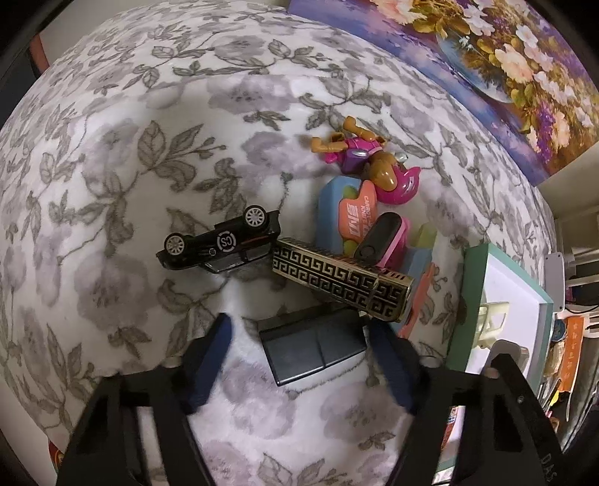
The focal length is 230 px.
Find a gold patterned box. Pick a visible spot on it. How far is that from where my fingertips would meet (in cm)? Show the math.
Where the fingertips would meet: at (298, 316), depth ≈ 13.1 cm
Gold patterned box: at (375, 291), depth ≈ 10.0 cm
Forward = object depth - fingertip depth = 10.0 - 13.1 = -3.1 cm
Right of the fingertips ≈ 3.5 cm
Down from the fingertips ≈ -1.9 cm
Straight-line distance = sqrt(forward^2 + right^2 + down^2) = sqrt((-3.1)^2 + 3.5^2 + (-1.9)^2) = 5.0 cm
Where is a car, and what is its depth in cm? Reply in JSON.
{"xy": [240, 240], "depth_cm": 11.5}
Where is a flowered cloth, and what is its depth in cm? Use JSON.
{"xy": [182, 115], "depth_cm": 14.8}
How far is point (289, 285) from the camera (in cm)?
14.6
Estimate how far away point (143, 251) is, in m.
0.128
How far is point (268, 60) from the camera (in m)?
0.177
